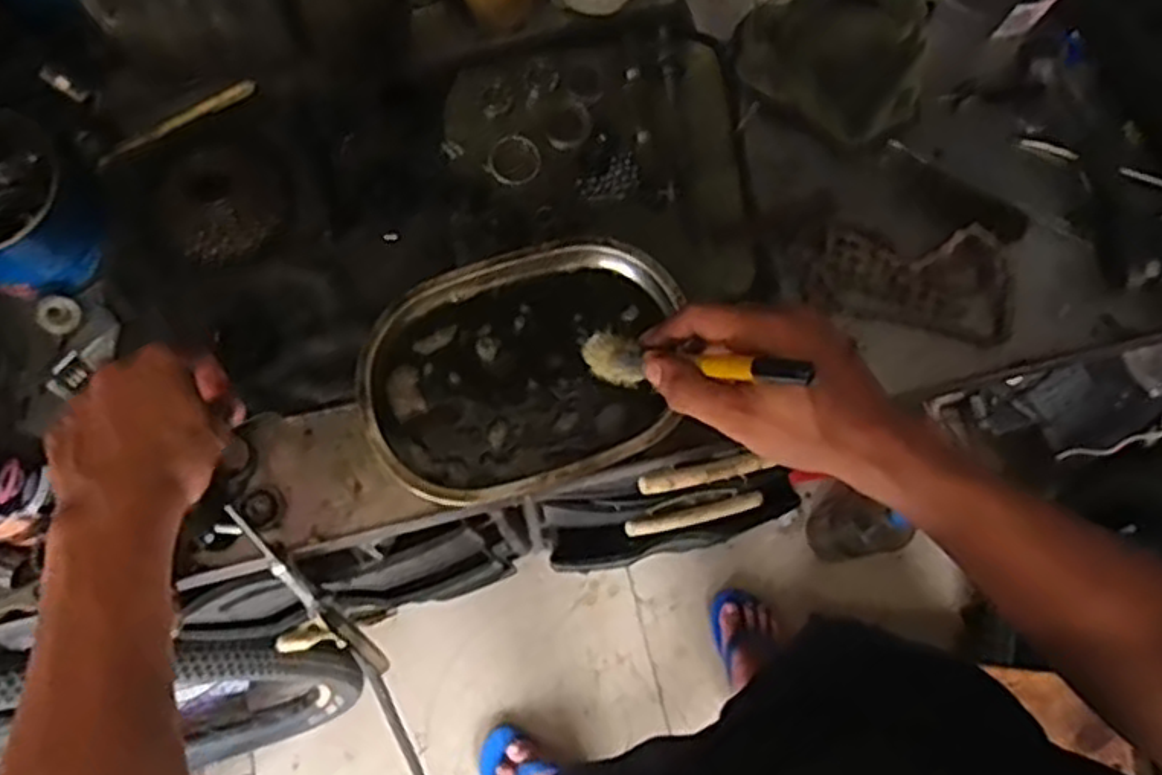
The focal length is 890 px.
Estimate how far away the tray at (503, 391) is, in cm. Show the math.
Endpoints: (363, 416), (676, 416)
Physical size ~ 20.8 cm
Size in pixels = 676 - 363 = 313 px
Distance = focal length * physical size / size in pixels = 890 * 20.8 / 313 = 59.1 cm
